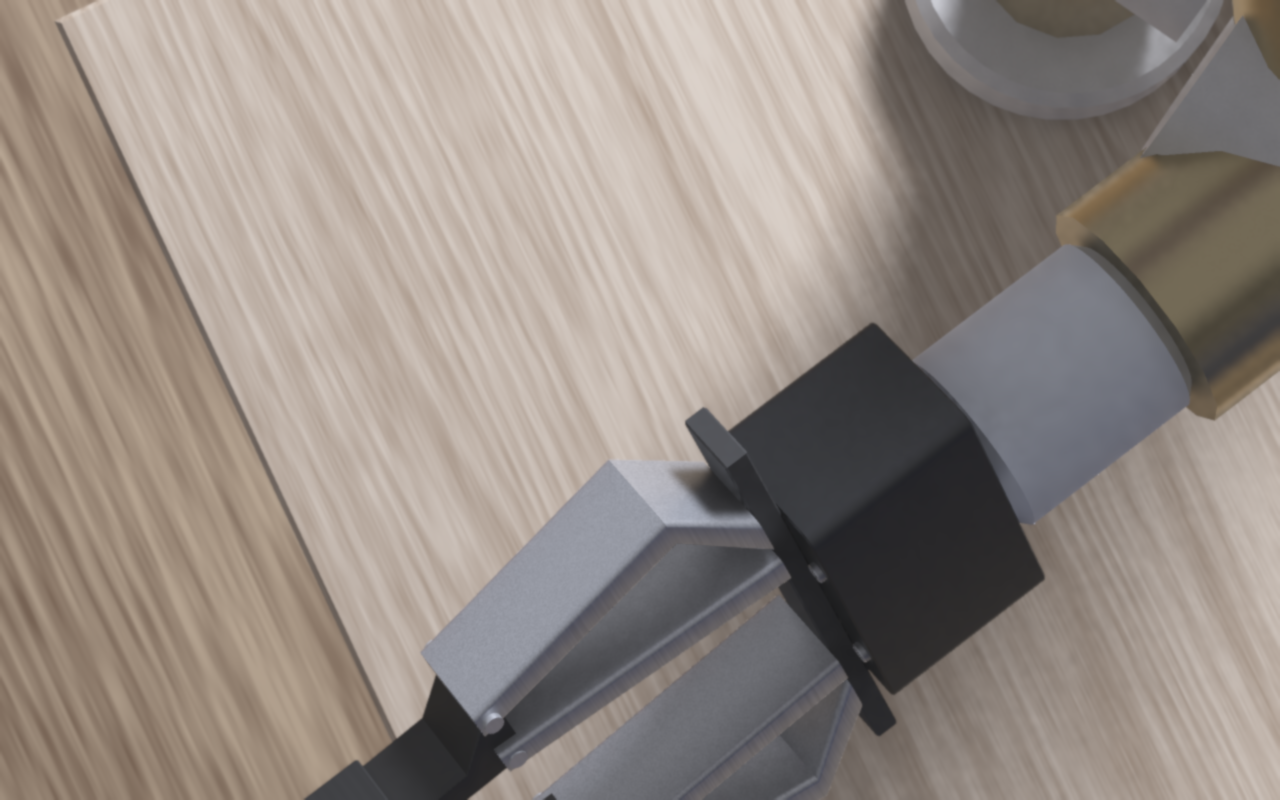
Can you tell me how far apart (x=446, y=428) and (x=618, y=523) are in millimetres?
419

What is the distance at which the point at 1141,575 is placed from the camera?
4.405 feet

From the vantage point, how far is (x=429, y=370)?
134.7cm

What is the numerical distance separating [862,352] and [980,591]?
0.064m

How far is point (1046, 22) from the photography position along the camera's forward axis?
4.271 feet

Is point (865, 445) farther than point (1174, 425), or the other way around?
point (1174, 425)

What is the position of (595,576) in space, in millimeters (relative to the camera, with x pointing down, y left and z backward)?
(38, 10, -928)

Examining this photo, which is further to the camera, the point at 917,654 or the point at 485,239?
the point at 485,239

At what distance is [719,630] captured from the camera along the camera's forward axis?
1341 millimetres

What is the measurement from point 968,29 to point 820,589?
0.385m

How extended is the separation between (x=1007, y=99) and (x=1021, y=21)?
0.027 m

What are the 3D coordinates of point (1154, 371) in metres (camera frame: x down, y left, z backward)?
(-0.006, -0.115, -0.968)

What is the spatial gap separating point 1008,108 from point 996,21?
3.6cm

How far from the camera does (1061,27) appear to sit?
1.301 metres

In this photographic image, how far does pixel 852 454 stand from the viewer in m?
0.950

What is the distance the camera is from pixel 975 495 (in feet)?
3.156

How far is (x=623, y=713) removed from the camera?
133.9 cm

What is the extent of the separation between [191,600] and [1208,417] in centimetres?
134.7

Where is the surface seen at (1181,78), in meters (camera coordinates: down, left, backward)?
(-0.100, -0.169, -1.354)

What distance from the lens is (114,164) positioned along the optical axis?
2300 millimetres
